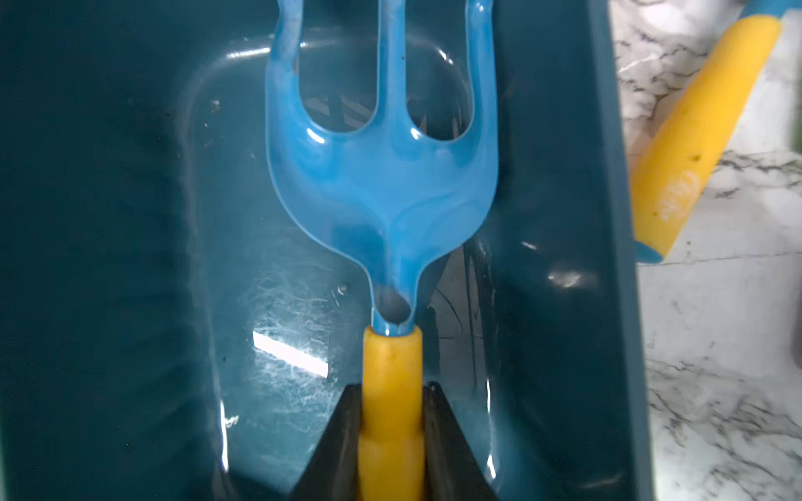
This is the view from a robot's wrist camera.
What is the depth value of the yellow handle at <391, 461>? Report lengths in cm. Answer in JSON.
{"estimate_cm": 7.2}

